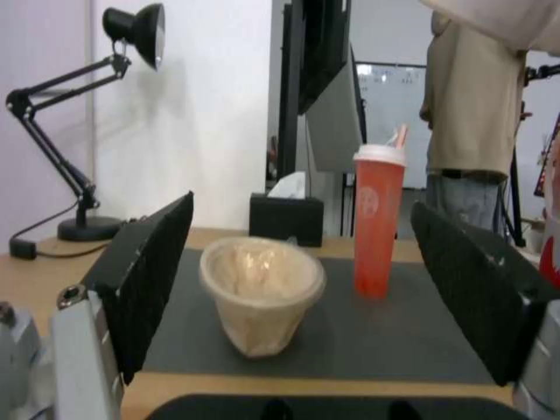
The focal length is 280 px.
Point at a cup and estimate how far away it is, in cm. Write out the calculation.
Pixel: (380, 164)
Endpoints: (356, 221), (397, 221)
Apparent span = 397 - 356 = 41 px
Real span ≈ 6.5 cm
Depth = focal length · real span / apparent span = 280 · 6.5 / 41 = 44.4 cm
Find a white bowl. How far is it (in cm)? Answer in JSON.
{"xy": [263, 283], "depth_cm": 41.8}
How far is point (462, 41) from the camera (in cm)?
120.1
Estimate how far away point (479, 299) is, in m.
0.086
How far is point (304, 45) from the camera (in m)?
1.023
